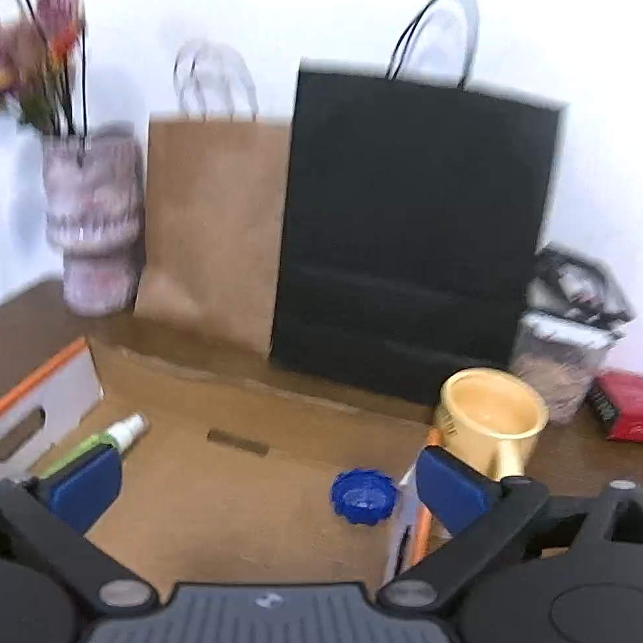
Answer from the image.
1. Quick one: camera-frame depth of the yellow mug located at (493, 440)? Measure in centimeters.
35.2 centimeters.
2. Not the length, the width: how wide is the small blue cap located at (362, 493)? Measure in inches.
2.1 inches.
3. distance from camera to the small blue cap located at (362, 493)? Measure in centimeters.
36.8 centimeters.
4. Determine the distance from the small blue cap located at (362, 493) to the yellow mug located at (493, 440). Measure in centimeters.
11.3 centimeters.
